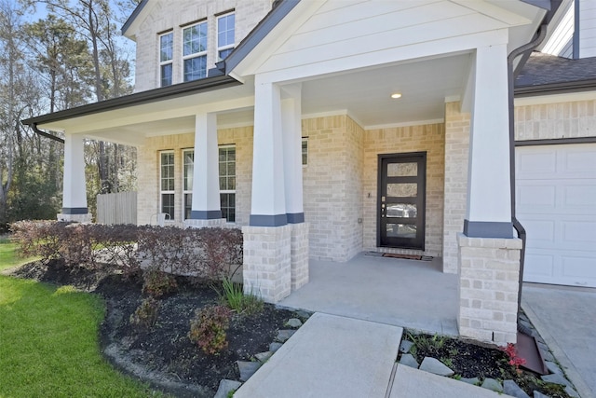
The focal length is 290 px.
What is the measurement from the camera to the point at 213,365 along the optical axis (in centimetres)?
265

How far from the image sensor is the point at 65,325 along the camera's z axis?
362 centimetres

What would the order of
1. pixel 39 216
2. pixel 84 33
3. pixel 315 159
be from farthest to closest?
pixel 84 33
pixel 39 216
pixel 315 159

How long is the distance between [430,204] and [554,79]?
3.16 m

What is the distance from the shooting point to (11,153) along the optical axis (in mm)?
13367

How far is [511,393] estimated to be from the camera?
2.23m

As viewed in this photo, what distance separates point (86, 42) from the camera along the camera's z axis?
1534cm

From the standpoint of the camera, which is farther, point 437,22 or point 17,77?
point 17,77

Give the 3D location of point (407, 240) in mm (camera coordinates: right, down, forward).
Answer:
(2708, 1014, 7293)

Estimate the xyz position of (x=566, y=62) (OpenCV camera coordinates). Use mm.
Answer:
(4961, -2511, 5441)

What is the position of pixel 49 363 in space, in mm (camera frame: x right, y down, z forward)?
(-2392, 1579, 2840)

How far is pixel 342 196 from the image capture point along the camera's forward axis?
20.9ft

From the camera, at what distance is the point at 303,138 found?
22.4 ft

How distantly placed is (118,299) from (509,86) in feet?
19.2

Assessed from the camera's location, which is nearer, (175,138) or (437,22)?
(437,22)

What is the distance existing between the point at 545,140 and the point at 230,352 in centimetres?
568

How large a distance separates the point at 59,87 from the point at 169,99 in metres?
15.0

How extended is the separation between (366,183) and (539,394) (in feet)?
18.6

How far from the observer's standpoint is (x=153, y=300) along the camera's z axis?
3.59 metres

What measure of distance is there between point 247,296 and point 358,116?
4650mm

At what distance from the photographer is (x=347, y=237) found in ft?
21.3

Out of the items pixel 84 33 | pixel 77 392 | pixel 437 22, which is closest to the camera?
pixel 77 392

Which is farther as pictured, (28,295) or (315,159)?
(315,159)
